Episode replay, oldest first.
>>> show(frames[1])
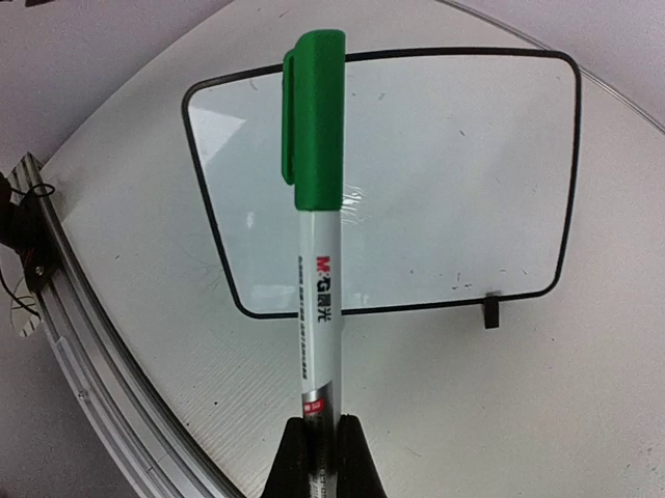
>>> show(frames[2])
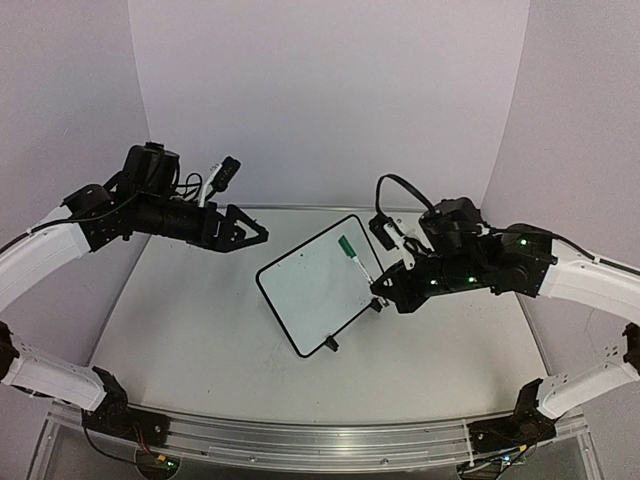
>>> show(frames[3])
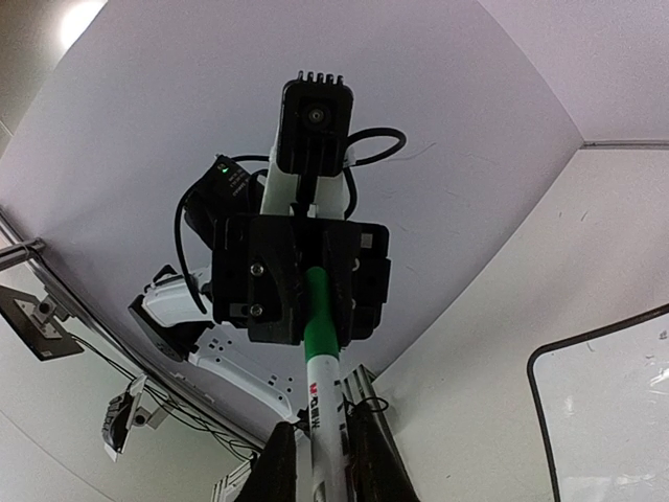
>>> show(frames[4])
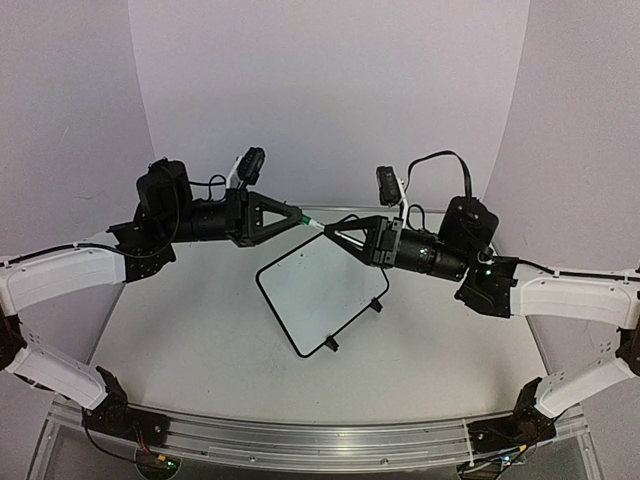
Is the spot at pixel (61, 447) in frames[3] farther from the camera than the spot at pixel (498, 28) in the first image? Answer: yes
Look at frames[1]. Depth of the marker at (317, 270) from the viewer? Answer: 7.9 cm
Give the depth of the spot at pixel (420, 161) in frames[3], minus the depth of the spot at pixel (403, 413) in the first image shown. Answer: 37.1 cm
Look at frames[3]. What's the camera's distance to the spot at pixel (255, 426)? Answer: 77.2 cm
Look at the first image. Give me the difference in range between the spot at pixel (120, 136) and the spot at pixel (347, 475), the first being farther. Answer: 43.1 cm
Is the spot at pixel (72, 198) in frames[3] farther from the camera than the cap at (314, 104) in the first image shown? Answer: yes
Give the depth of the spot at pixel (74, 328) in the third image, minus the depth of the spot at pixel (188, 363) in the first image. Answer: 35.5 cm
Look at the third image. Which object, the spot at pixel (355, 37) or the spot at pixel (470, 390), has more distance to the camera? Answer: the spot at pixel (355, 37)
